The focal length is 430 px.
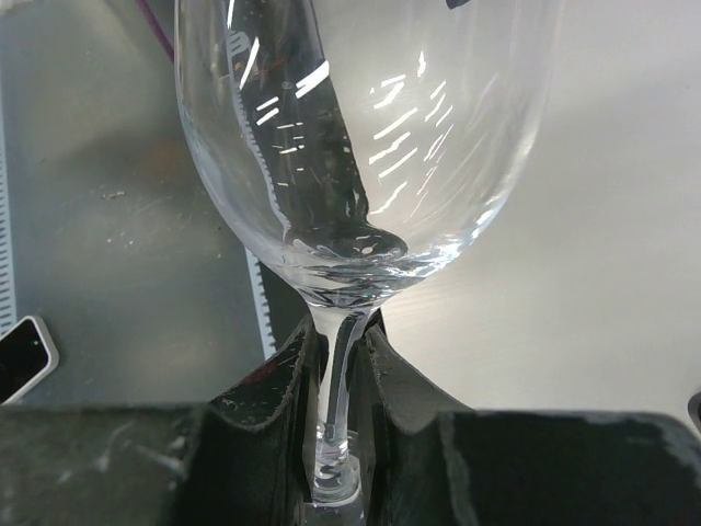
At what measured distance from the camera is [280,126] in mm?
121

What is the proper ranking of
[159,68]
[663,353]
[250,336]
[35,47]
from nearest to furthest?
[663,353] → [250,336] → [159,68] → [35,47]

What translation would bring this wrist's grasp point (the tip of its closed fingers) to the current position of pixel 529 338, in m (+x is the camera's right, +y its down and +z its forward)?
(0.164, 0.044, 0.233)

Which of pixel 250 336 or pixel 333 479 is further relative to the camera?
pixel 250 336

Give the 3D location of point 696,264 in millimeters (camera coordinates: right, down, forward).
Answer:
(288, -2, 353)

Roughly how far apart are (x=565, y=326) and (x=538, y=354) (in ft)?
0.113

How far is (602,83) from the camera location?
0.392 metres

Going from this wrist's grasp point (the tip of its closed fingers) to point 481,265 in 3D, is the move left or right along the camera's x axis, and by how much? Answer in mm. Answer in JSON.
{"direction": "right", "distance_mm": 126}

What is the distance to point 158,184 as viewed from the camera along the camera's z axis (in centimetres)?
51.3

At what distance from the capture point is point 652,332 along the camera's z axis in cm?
35.6

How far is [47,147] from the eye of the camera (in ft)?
1.881

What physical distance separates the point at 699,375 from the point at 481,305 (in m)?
0.178

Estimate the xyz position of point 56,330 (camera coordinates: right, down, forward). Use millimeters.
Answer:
(-364, 79, 526)

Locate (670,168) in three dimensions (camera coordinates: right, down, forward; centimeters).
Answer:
(27.8, -8.5, 36.8)

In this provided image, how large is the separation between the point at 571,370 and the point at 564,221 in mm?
132

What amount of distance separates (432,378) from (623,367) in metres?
0.161

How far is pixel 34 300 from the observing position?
1.777 ft

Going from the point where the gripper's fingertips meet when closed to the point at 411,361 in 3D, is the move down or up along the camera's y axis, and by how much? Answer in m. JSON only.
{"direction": "down", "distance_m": 0.070}

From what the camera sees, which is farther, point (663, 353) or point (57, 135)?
point (57, 135)

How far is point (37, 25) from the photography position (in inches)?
24.16

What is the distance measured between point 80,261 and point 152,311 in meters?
0.130

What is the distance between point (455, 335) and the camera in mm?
401

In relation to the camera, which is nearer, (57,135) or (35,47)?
(57,135)

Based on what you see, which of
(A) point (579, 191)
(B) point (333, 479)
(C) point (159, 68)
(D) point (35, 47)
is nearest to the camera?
(B) point (333, 479)

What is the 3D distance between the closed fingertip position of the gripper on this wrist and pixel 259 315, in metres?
0.323

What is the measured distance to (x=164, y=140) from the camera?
0.520 metres

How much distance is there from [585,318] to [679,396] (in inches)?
3.58
